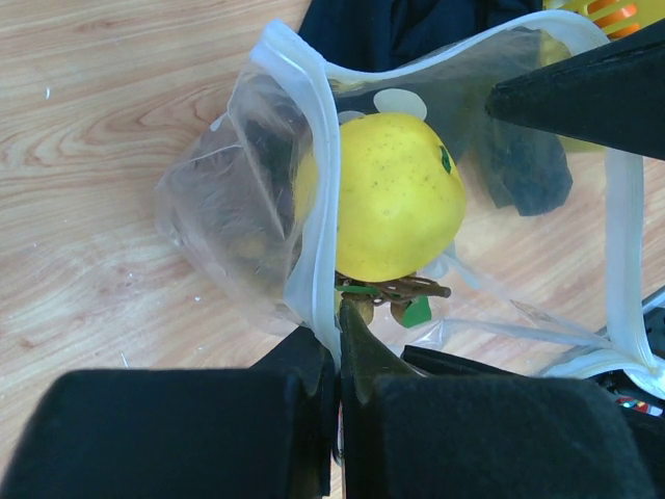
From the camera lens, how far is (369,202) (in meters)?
0.166

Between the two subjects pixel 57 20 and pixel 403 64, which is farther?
pixel 403 64

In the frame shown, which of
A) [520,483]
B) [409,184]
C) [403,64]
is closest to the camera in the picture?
[520,483]

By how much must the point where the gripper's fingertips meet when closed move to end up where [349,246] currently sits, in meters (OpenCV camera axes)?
(0.005, -0.021, 0.024)

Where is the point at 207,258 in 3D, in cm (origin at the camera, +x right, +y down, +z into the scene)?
(-10.2, 0.4, 31.6)

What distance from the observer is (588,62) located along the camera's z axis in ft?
0.389

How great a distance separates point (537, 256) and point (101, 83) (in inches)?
17.10

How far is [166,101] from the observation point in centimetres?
29.9

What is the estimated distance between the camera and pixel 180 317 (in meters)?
0.314

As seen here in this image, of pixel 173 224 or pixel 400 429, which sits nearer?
pixel 400 429

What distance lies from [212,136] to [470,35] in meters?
0.231

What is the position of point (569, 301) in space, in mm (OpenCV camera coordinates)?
(267, 56, 465)

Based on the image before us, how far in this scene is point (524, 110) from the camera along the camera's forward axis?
0.460ft

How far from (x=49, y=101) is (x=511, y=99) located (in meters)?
0.295

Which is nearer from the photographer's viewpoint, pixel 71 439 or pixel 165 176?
pixel 71 439

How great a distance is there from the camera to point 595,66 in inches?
4.62

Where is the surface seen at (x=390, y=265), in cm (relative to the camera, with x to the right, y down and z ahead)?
(2.3, 0.6, 18.0)

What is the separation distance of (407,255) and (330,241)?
0.073 meters

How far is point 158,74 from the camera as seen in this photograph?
29.6 cm

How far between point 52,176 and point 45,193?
0.043 ft

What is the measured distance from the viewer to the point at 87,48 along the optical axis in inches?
10.97

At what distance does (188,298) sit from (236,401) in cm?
30.4

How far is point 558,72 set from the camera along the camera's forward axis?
0.125 meters

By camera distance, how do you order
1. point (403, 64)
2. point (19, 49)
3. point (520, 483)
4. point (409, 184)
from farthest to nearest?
point (403, 64)
point (19, 49)
point (409, 184)
point (520, 483)

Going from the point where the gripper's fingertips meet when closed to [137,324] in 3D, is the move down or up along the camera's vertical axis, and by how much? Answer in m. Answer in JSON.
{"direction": "down", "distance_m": 0.036}

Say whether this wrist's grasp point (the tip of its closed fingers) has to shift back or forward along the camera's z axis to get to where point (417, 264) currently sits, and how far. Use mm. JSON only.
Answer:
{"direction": "forward", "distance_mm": 37}

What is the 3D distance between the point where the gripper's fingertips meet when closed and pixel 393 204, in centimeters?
4.8
